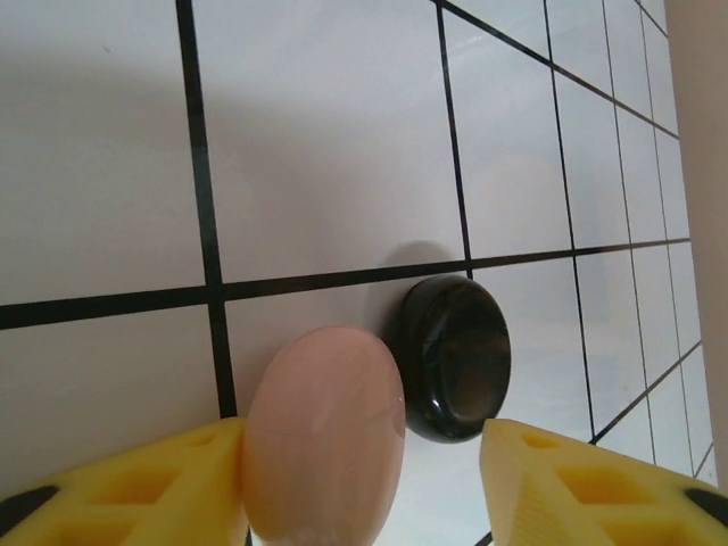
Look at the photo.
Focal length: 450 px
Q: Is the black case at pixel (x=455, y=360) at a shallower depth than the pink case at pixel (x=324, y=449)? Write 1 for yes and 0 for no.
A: 0
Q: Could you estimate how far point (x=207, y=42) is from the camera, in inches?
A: The distance between the lens and point (x=207, y=42) is 4 inches.
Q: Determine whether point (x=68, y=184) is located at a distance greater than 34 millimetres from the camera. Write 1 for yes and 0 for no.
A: 1
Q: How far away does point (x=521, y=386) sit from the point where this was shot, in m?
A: From the viewpoint of this photo, point (x=521, y=386) is 0.19 metres away.
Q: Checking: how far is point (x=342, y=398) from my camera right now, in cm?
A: The distance from the camera to point (x=342, y=398) is 8 centimetres.
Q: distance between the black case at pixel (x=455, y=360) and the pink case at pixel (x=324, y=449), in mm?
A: The distance from the black case at pixel (x=455, y=360) to the pink case at pixel (x=324, y=449) is 57 millimetres.
